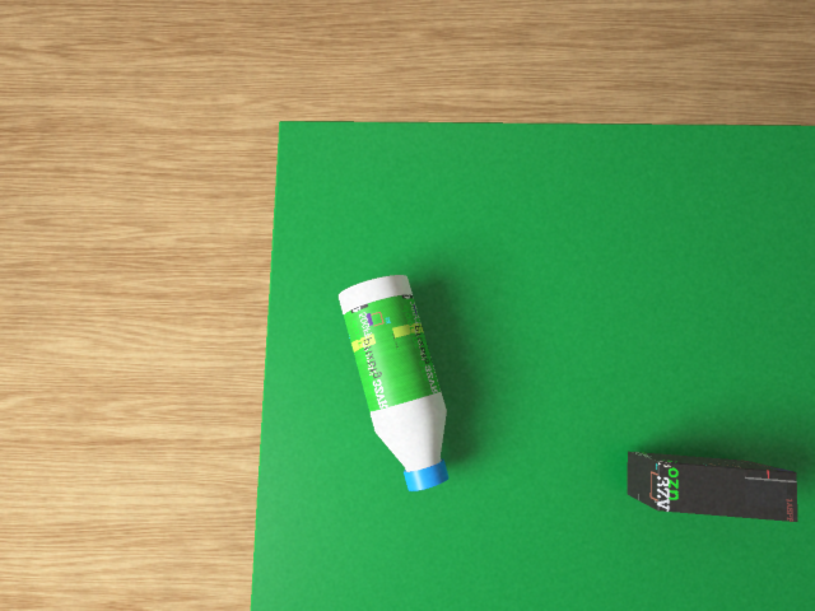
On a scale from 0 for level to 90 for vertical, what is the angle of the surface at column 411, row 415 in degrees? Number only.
5

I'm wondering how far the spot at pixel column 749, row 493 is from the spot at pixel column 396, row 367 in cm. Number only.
24.4

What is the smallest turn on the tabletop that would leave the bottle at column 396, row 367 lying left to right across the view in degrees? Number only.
74

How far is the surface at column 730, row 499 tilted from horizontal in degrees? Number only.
0

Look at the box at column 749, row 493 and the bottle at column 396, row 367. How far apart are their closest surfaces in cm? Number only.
13.5

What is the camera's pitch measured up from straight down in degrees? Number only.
8

